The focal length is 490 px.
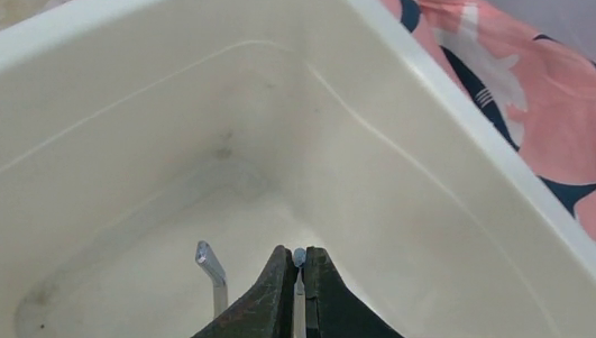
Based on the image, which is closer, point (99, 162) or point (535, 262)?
point (535, 262)

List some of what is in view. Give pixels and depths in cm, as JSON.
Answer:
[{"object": "white bin", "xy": [66, 27], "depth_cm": 16.6}]

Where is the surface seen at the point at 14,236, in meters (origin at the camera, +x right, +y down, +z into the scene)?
(-0.133, 0.032, 0.231)

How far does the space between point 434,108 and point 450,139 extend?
0.015 meters

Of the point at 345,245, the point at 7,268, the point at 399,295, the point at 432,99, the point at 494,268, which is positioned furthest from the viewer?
the point at 345,245

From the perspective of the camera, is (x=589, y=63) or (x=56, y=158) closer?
(x=56, y=158)

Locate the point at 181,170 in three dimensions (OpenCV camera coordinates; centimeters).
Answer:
(-7.8, 0.1, 33.0)

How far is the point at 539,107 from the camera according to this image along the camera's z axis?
1.089ft

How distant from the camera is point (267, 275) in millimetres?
118

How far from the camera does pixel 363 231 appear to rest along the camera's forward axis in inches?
11.50

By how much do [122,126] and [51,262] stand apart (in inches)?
4.70

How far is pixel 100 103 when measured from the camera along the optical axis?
0.663 feet

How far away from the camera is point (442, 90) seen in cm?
19.6

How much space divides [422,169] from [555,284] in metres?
0.075

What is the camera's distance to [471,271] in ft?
0.773

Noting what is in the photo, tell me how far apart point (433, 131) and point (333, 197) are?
4.05 inches

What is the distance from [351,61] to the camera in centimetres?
21.8

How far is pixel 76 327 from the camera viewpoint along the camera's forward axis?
29.0cm
